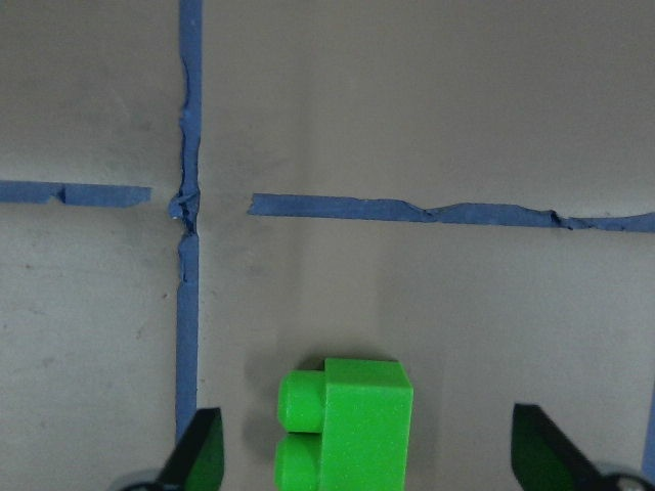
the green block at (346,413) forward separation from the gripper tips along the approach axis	40 millimeters.
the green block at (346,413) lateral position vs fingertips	Left: 5 millimeters.
